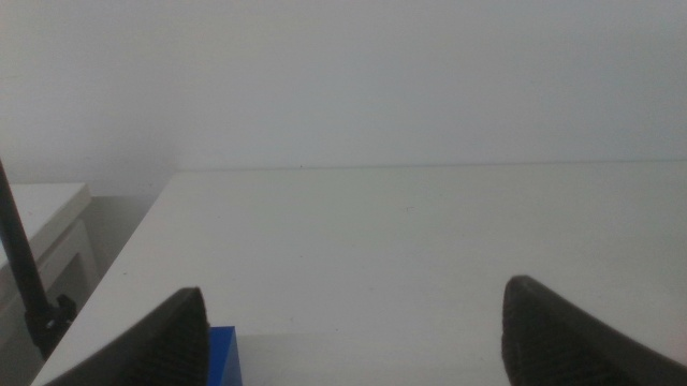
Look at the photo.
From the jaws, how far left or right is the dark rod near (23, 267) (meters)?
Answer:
About 0.284 m to the left.
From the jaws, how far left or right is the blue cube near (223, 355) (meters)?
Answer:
About 0.073 m to the left.
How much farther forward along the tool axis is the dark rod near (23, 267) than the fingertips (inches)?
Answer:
10.9 in from the fingertips.
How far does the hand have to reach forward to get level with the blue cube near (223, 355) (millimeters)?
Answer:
About 130 mm along the axis.
